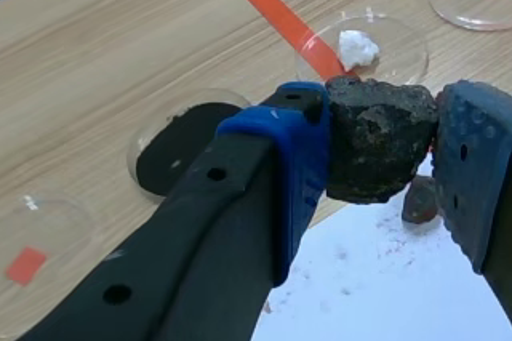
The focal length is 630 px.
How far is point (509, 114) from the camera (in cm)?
12.2
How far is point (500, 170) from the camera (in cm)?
11.8
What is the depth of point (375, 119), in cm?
14.3
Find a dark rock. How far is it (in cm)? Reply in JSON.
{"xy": [381, 124], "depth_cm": 14.3}
